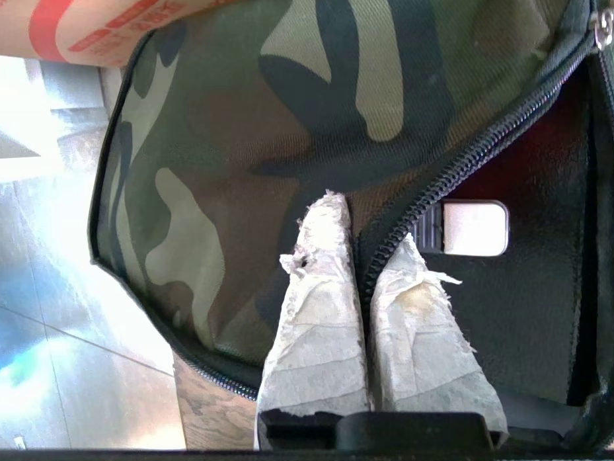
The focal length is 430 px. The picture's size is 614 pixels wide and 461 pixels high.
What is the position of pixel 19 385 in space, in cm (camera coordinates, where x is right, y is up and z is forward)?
(-93.0, -50.1, 139.4)

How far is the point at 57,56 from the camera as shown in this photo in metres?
0.556

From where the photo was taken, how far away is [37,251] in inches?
41.38

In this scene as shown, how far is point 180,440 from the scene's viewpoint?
0.749m

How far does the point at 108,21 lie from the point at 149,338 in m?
0.506

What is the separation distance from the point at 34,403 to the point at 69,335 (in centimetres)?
49.5

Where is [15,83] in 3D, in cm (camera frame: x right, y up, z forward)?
(-41.3, 20.8, 61.6)

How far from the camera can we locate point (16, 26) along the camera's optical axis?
454mm

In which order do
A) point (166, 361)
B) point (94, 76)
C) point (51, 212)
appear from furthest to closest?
point (51, 212) → point (166, 361) → point (94, 76)

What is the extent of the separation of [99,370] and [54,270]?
26.2 cm

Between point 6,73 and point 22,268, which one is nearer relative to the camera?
point 6,73

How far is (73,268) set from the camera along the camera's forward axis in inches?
36.34

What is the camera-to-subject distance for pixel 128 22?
47.2 cm

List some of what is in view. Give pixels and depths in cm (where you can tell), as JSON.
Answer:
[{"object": "silver mount", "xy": [474, 227], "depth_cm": 18.3}, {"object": "black case", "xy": [527, 306]}]

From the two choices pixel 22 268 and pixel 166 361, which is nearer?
pixel 166 361

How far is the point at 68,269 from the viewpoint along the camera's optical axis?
0.946 metres

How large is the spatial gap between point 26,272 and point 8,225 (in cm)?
14.4

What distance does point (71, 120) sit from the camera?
63.3cm
